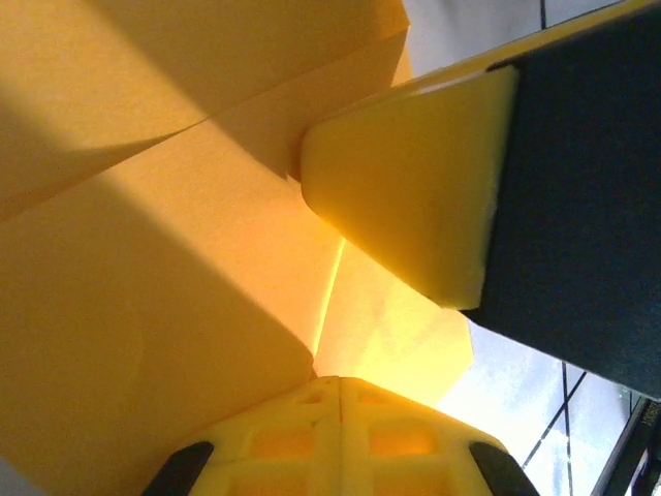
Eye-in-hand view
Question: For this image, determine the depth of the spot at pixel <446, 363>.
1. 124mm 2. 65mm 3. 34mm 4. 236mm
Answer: 1

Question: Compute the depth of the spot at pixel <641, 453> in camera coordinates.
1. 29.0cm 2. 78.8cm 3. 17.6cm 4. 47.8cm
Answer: 1

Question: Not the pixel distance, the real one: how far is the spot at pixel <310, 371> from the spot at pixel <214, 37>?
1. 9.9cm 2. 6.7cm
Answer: 2

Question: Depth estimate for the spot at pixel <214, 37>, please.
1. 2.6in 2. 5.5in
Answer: 1

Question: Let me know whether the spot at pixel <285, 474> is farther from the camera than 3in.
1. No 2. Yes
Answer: 1

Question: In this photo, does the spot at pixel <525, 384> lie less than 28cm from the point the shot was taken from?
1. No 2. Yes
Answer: 2

